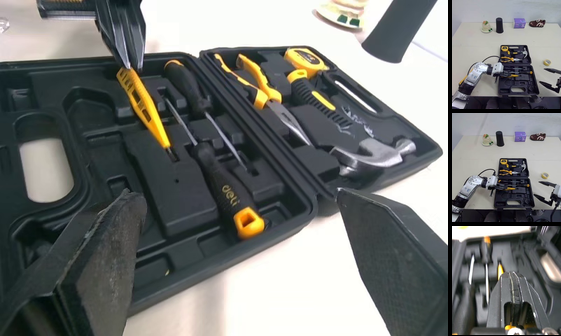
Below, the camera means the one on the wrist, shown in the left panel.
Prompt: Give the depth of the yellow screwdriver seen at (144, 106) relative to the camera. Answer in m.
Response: Around 0.233m.

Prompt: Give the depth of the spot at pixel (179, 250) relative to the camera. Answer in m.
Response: Around 0.173m.

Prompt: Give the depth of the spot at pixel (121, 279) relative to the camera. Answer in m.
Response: Around 0.076m.

